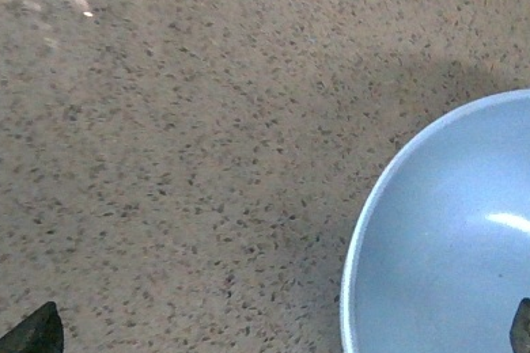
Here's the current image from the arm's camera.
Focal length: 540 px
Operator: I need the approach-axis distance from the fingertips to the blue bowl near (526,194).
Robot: 0.088 metres
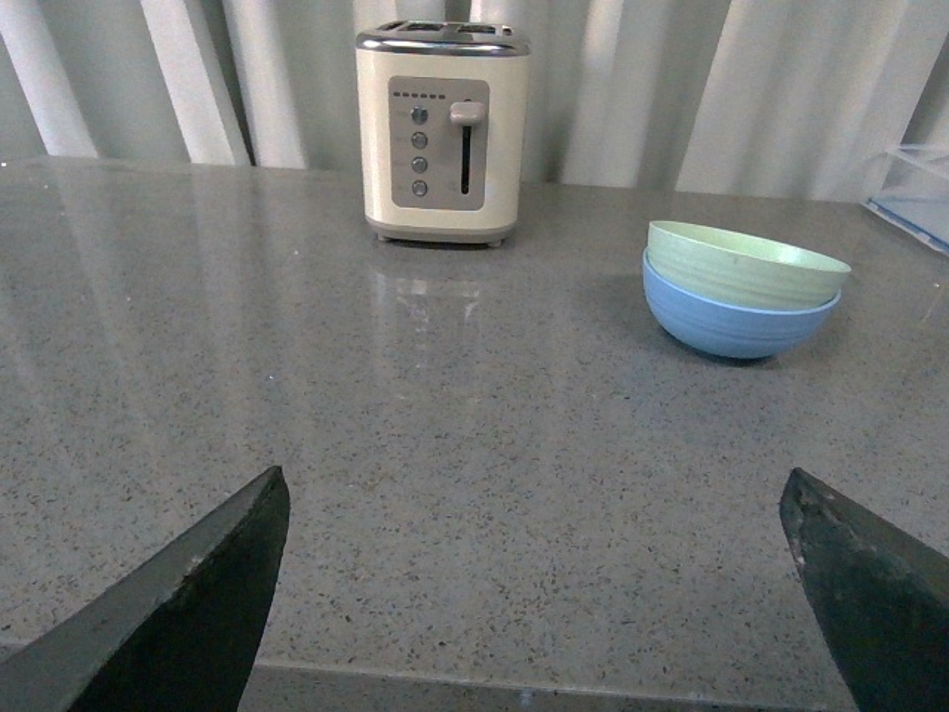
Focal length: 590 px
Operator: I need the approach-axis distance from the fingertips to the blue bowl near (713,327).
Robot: 0.264 metres
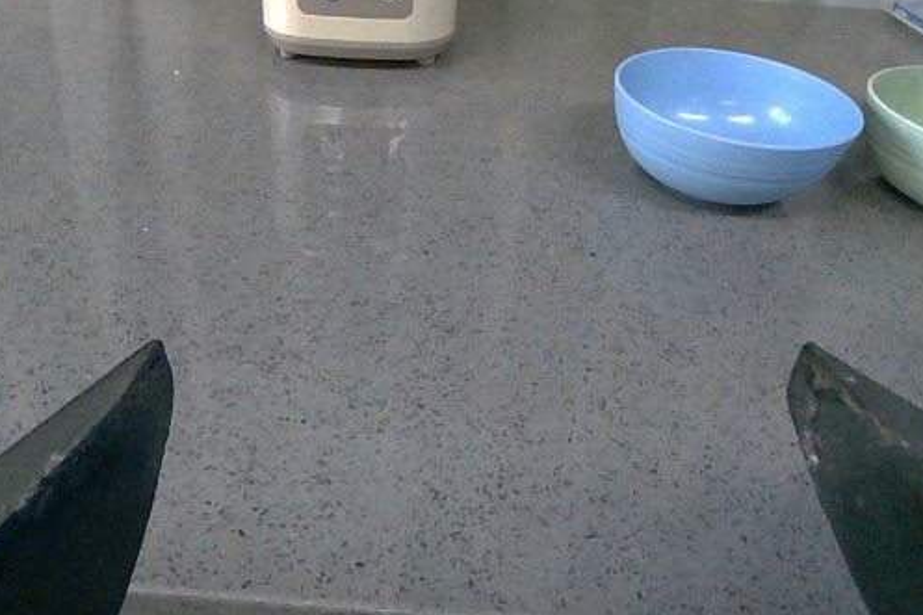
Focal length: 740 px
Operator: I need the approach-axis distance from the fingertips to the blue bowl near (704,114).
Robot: 0.369 metres
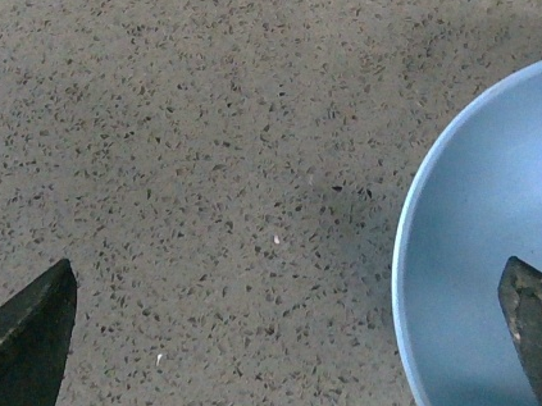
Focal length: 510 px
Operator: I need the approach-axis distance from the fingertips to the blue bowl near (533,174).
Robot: 0.073 metres
